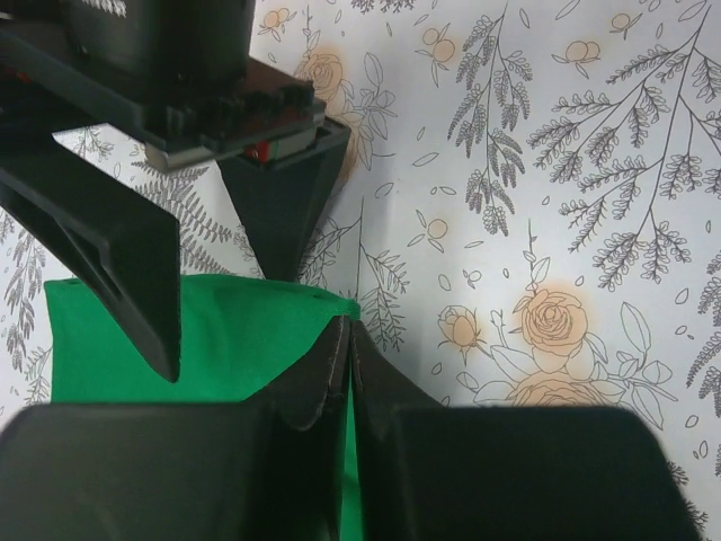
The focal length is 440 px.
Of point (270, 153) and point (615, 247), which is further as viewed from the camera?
point (615, 247)

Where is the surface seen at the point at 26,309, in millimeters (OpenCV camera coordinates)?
(-224, 24, 301)

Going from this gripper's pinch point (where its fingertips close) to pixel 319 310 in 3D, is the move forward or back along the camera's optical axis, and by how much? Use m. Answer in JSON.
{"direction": "forward", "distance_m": 0.021}

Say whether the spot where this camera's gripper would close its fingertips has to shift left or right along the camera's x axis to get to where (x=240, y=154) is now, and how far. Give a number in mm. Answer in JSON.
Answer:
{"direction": "left", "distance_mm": 37}

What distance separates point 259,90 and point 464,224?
10.8 cm

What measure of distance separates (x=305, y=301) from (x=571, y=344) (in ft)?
0.367

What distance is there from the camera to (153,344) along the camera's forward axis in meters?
0.148

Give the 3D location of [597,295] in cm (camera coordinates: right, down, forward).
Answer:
(10.2, 0.9, 18.2)

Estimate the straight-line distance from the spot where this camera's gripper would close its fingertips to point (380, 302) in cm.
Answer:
6.7

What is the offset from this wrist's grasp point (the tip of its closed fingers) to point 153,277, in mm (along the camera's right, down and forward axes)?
(-56, -17, -23)

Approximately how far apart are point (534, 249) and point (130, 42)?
0.167m

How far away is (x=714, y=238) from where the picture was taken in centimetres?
17.0

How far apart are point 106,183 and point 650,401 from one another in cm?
20.8

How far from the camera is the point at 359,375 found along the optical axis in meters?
0.093

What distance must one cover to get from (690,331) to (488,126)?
11.9cm

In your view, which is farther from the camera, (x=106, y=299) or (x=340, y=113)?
(x=340, y=113)

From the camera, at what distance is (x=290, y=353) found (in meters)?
0.175

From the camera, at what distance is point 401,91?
0.222 meters

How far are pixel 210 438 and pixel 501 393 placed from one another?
0.593 feet

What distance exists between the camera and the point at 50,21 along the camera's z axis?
146mm

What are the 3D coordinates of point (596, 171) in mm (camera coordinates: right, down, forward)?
(105, -44, 187)

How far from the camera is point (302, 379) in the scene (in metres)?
0.091

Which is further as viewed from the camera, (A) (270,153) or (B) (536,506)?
(A) (270,153)

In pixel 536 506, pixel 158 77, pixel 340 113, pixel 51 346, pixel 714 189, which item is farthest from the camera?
pixel 51 346

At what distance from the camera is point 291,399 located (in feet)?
0.262

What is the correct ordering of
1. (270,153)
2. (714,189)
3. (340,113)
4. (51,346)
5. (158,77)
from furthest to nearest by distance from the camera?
(51,346) → (340,113) → (714,189) → (270,153) → (158,77)

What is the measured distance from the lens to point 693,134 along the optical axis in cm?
17.6
